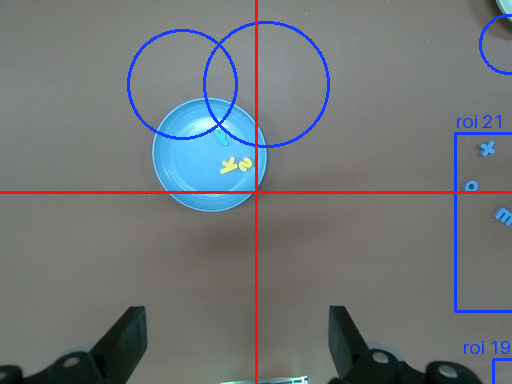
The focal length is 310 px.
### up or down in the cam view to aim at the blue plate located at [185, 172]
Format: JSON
{"value": "up"}

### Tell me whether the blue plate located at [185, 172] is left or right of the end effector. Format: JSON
{"value": "left"}

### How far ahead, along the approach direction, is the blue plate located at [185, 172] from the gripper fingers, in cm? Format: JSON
{"value_cm": 40.2}

